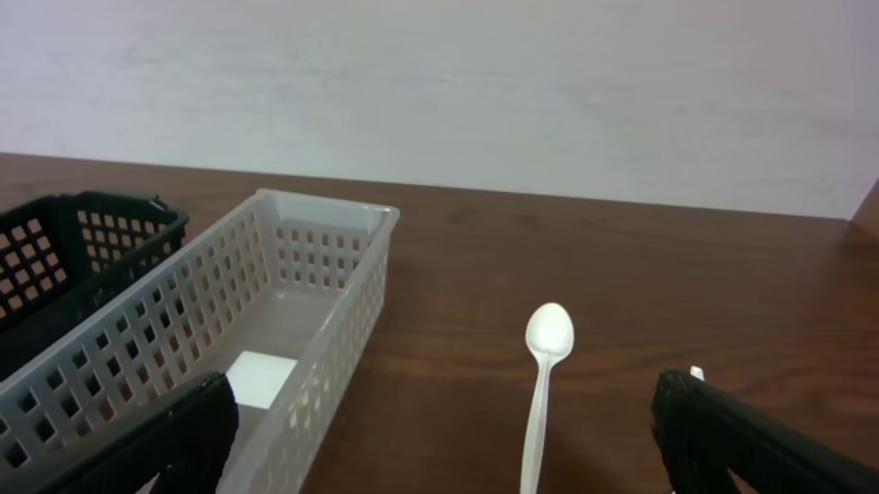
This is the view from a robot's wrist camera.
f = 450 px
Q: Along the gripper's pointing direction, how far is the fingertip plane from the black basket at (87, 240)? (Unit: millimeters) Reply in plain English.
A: In the pointing direction, the distance still to close between the jaws and the black basket at (87, 240) is 255 millimeters.
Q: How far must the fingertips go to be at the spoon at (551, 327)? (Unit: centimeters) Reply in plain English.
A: The gap from the gripper tips to the spoon at (551, 327) is around 29.0 centimeters.
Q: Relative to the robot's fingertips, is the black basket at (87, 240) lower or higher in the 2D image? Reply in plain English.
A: In the 2D image, the black basket at (87, 240) appears higher than the robot's fingertips.
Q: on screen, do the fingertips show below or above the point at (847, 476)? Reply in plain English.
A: In the camera image, the fingertips are above the point at (847, 476).
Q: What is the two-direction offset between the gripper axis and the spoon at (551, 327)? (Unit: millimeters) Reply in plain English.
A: Aligning the claw with the spoon at (551, 327) in the end effector's frame takes 94 millimeters right and 142 millimeters down.
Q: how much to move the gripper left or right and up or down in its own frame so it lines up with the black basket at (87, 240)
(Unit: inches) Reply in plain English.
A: The alignment correction needed for the black basket at (87, 240) in gripper coordinates is 11.3 inches left and 3.0 inches down.
